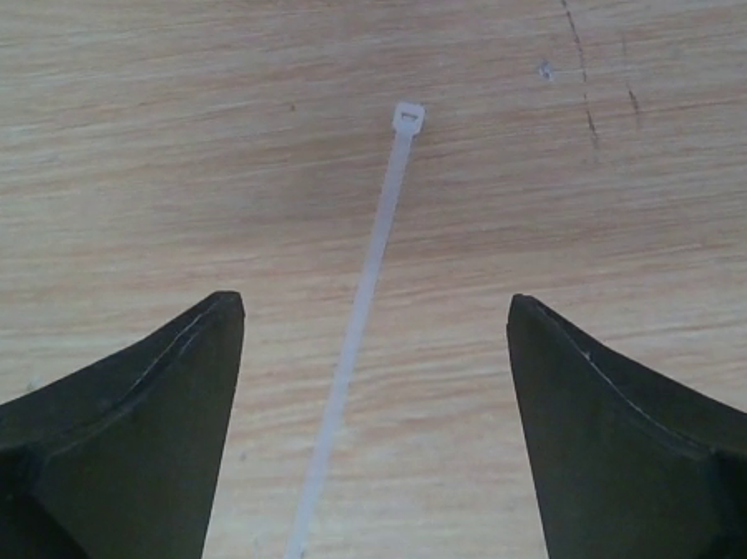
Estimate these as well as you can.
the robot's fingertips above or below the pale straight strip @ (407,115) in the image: below
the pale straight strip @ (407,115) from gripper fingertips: 5.9 centimetres
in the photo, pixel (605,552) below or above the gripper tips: below
